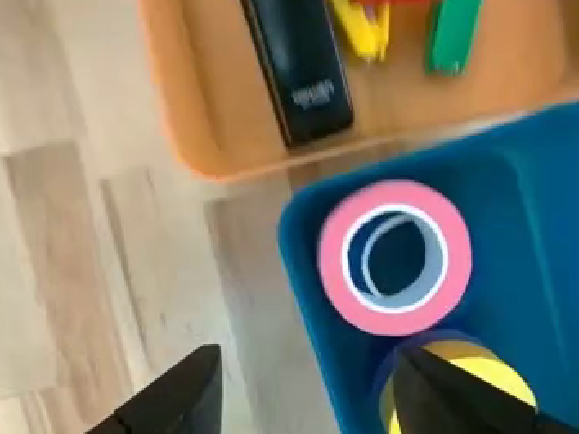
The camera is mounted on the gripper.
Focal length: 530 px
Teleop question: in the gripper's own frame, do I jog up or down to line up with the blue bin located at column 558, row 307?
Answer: down
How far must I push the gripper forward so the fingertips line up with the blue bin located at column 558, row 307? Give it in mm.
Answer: 140 mm
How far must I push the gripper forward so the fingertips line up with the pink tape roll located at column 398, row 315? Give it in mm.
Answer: 97 mm
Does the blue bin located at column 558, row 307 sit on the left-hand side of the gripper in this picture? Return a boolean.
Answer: false
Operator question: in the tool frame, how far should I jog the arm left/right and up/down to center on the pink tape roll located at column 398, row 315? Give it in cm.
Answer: right: 4.3 cm, down: 3.4 cm
